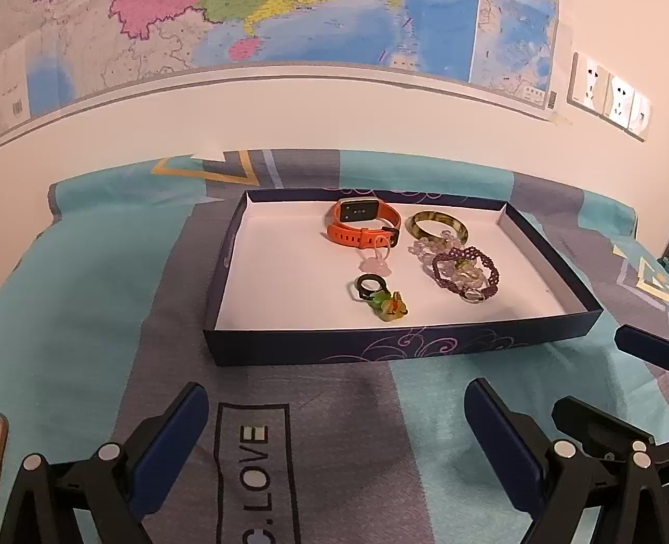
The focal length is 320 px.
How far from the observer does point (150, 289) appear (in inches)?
8.98

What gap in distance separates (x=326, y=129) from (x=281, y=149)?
0.060 m

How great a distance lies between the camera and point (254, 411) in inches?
6.21

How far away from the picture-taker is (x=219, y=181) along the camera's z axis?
0.374m

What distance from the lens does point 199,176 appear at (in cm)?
36.5

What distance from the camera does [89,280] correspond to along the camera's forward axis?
231 millimetres

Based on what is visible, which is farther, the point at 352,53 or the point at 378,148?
the point at 378,148

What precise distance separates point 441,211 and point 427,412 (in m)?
0.235

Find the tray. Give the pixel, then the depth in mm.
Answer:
(385, 345), 180 mm

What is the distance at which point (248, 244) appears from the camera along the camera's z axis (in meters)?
0.278

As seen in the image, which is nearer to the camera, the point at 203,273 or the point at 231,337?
the point at 231,337

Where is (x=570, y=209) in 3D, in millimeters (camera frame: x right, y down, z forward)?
(398, -113, 427)

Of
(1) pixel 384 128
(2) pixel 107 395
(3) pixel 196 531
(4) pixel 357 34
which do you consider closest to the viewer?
(3) pixel 196 531

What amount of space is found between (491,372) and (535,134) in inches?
15.16

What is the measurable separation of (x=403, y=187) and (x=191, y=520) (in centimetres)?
39.9

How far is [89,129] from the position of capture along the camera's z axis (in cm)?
31.2

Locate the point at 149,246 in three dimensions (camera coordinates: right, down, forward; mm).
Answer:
(-182, -28, 277)

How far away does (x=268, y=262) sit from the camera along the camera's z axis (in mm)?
259
